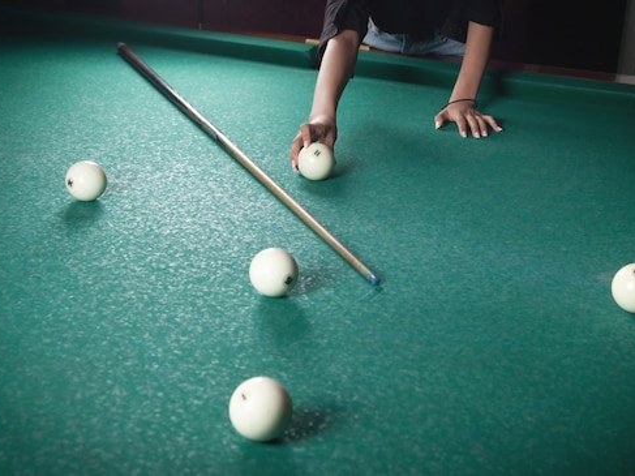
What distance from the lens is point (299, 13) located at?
565 cm

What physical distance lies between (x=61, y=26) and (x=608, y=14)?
3429 millimetres

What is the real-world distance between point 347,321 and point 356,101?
1466mm

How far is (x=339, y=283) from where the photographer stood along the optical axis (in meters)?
1.36

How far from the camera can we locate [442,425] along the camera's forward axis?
3.16 feet

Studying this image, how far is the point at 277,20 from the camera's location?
5699 millimetres

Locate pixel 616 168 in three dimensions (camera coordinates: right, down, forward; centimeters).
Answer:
(75, -17, 206)

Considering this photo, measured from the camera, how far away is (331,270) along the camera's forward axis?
1.41 meters

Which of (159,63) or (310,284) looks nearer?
(310,284)

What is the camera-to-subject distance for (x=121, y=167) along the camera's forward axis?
194 cm

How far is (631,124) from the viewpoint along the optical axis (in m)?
2.39

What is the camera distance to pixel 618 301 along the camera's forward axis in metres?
1.32

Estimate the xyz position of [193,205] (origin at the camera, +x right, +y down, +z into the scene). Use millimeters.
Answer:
(-256, -67, 1696)

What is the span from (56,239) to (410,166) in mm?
878

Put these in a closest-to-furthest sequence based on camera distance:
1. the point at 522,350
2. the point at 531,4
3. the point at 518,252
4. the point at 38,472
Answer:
the point at 38,472
the point at 522,350
the point at 518,252
the point at 531,4

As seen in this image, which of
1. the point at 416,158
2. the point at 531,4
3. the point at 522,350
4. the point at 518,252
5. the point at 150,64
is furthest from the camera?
the point at 531,4

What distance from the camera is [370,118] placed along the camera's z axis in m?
2.41

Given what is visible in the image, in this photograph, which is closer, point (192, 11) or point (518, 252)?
point (518, 252)

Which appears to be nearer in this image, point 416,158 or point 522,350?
point 522,350

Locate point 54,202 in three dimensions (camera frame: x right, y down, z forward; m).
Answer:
(-0.55, -0.07, 1.71)

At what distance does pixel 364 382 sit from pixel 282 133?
50.7 inches

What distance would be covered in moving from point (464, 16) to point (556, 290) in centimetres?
161

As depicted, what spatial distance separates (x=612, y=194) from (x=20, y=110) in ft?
5.41
